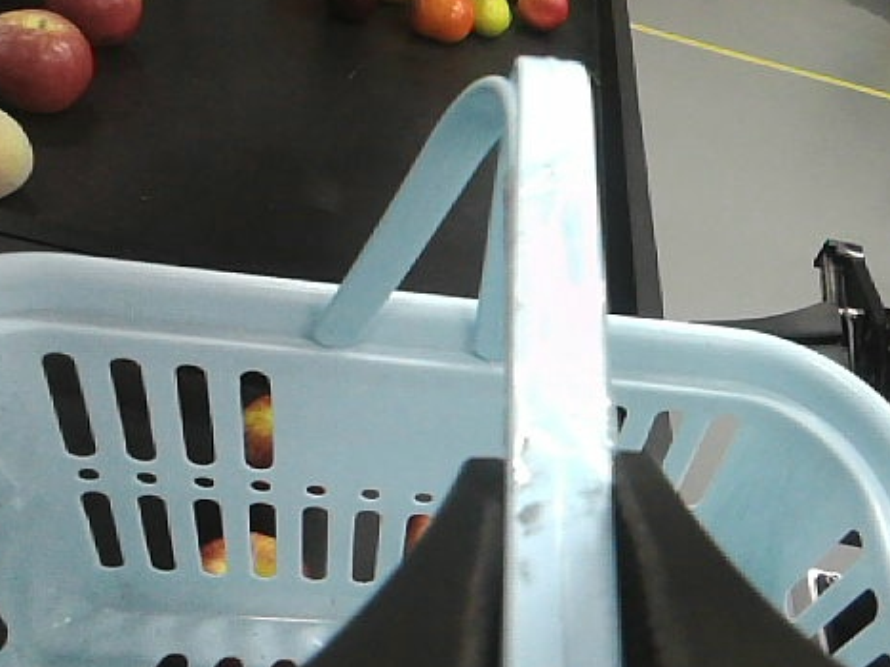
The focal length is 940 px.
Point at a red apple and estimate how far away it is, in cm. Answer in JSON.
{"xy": [37, 56], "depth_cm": 85.1}
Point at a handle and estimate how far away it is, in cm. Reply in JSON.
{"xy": [540, 311], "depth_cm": 13.1}
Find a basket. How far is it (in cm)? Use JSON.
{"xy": [126, 635], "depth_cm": 32.4}
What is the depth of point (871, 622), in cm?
24.4
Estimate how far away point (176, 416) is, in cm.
27.2
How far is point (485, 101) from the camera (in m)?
0.18
